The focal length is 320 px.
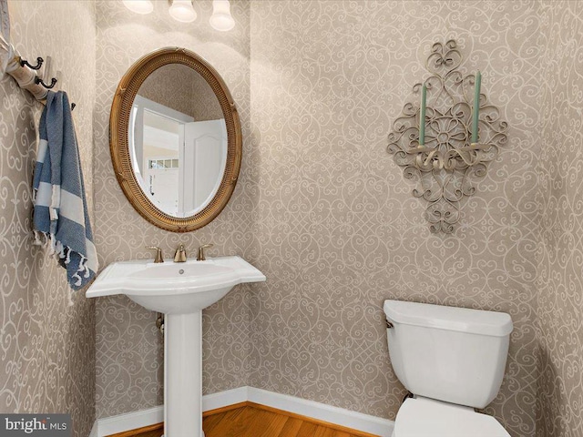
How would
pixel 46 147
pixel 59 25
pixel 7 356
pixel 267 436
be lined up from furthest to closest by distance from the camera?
pixel 267 436 → pixel 59 25 → pixel 46 147 → pixel 7 356

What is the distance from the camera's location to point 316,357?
69.9 inches

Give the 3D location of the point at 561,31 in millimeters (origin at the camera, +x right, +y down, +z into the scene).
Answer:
(1011, -700, 1185)

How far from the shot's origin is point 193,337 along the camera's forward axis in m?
1.42

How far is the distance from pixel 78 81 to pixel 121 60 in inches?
13.3

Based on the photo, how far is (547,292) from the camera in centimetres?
126

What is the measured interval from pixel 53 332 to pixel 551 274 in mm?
1852

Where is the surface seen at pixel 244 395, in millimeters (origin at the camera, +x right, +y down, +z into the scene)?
(-287, 1086, 1939)

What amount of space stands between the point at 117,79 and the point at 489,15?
1.79m

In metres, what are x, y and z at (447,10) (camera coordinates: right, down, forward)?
(0.73, -0.97, 1.48)

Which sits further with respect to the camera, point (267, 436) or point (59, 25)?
point (267, 436)

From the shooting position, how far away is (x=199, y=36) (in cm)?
180

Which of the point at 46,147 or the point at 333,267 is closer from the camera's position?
the point at 46,147

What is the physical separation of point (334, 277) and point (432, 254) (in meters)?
0.51

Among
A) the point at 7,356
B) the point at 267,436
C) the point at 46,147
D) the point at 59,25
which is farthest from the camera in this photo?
the point at 267,436

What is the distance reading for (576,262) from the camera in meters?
1.06

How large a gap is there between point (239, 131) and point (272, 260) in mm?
799

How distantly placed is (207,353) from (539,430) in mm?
1620

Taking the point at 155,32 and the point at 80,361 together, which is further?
the point at 155,32

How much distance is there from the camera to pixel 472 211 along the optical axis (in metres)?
1.45

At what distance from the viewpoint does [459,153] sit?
1.41 m

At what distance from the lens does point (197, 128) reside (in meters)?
1.81

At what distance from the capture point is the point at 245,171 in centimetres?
194
